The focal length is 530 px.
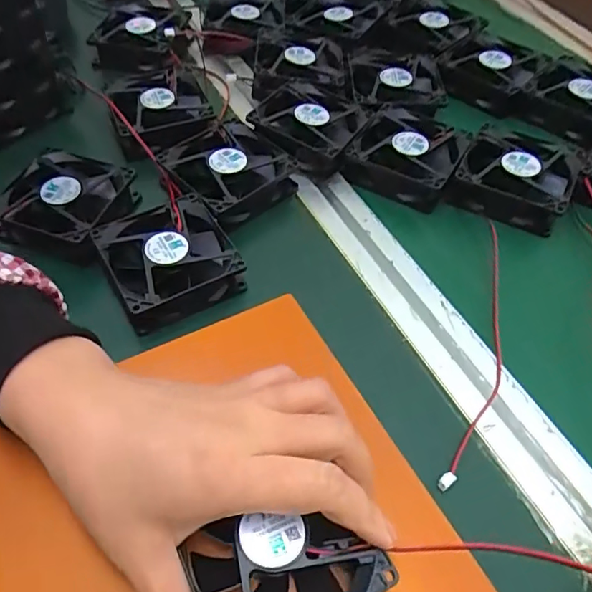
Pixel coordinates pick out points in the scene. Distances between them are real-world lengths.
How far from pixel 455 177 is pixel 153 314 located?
243mm

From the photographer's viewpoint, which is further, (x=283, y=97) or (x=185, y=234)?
(x=283, y=97)

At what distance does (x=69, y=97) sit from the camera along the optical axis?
0.465 metres

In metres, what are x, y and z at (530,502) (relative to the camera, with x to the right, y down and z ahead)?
(0.123, 0.110, 0.285)

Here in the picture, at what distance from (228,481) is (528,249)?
0.316 meters

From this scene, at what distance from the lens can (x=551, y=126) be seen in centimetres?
48.3

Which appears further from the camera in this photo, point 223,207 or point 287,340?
point 223,207

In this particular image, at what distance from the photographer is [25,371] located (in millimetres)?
215

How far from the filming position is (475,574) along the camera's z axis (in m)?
0.239

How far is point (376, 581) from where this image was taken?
0.215 metres

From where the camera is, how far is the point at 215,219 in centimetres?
37.0

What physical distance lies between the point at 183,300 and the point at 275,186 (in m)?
0.121

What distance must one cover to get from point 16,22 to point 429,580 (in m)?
0.486

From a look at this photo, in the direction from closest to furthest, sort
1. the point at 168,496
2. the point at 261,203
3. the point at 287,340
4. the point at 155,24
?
1. the point at 168,496
2. the point at 287,340
3. the point at 261,203
4. the point at 155,24

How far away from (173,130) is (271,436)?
29.4 cm

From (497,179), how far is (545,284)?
0.087m

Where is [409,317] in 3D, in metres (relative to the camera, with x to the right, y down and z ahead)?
(0.074, 0.014, 0.356)

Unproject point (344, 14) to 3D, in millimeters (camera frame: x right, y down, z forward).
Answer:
(46, -276, 544)

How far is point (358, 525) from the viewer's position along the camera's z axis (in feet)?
0.686

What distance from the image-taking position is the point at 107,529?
19.8 cm

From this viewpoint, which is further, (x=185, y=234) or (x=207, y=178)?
(x=207, y=178)

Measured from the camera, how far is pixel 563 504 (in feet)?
0.940

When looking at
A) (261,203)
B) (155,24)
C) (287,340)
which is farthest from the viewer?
(155,24)
